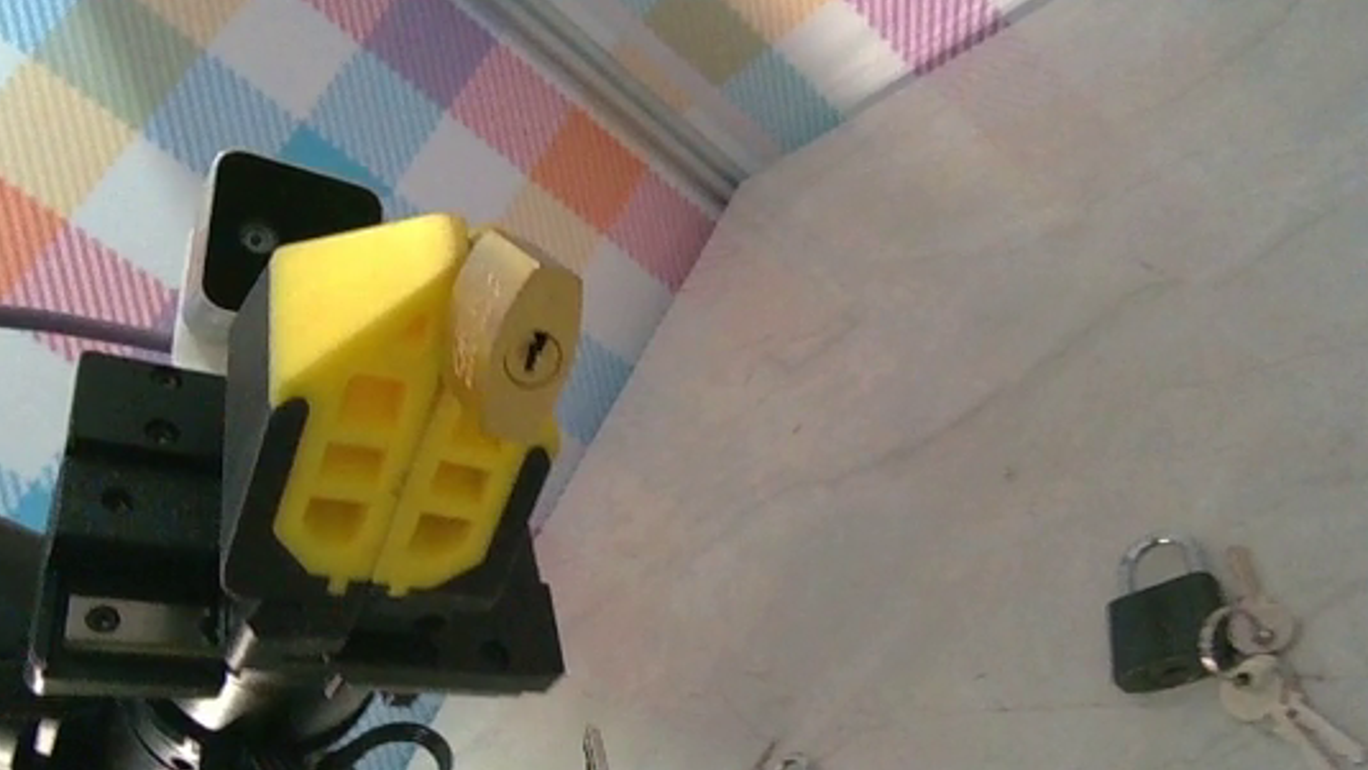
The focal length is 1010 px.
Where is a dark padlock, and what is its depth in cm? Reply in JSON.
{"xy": [1154, 620], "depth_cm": 28.8}
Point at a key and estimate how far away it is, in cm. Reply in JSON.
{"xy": [1261, 625], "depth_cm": 27.1}
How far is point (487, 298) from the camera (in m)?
0.138
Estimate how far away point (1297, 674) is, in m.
0.259
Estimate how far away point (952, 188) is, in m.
0.577
